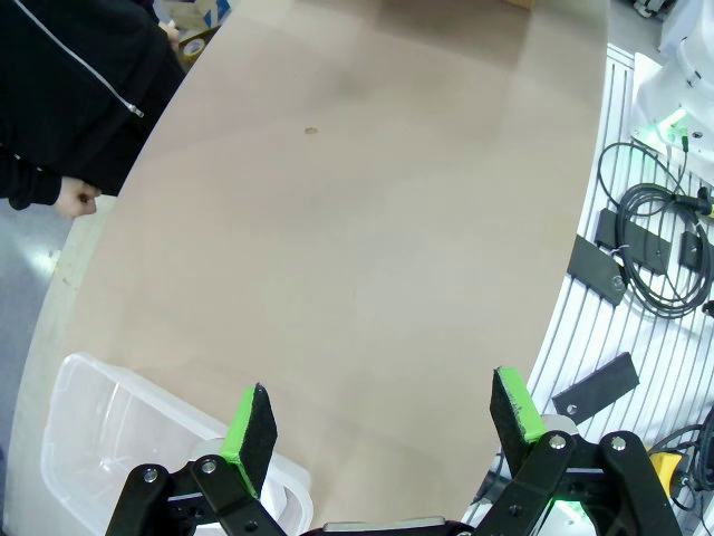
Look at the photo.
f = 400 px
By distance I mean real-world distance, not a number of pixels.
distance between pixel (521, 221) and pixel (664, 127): 44.7cm
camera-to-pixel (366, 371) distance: 44.1cm
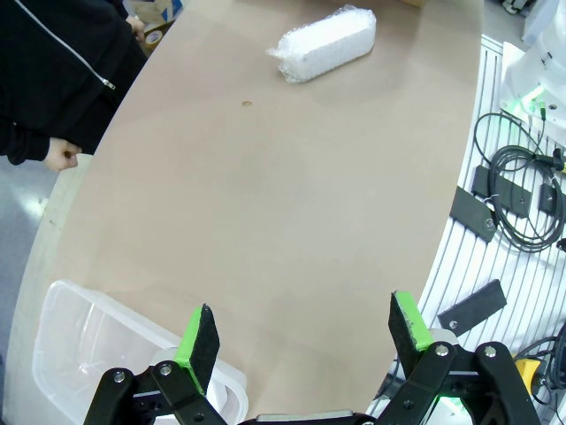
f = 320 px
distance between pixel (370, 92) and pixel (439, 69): 14.8cm
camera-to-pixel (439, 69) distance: 47.7cm
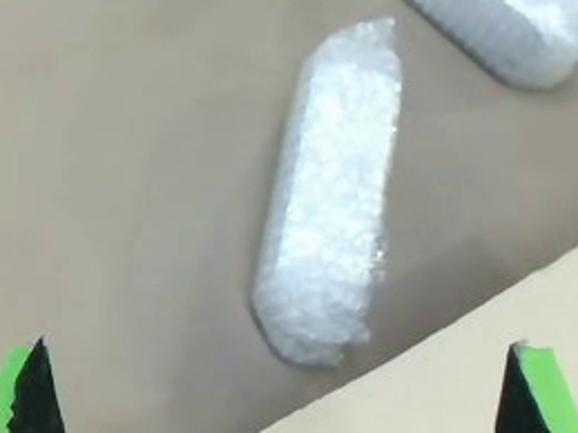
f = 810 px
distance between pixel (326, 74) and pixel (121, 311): 17.6cm
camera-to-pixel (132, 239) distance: 46.4cm
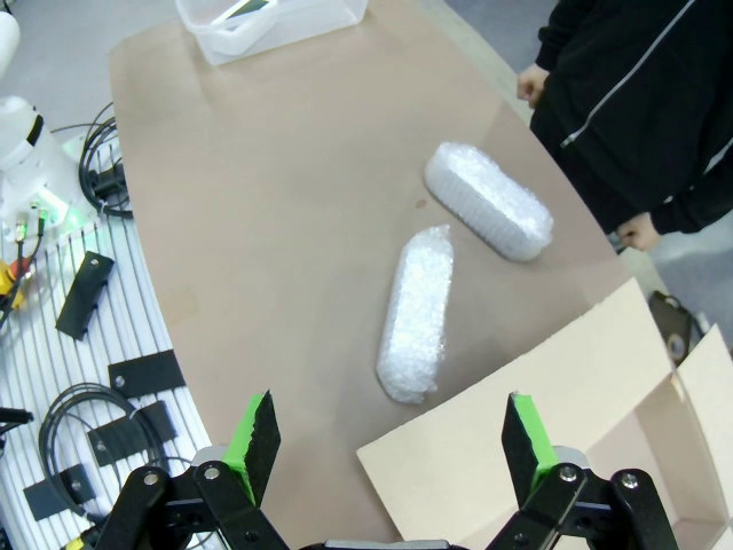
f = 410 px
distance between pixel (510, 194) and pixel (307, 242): 25.1cm
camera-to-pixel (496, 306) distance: 49.6cm
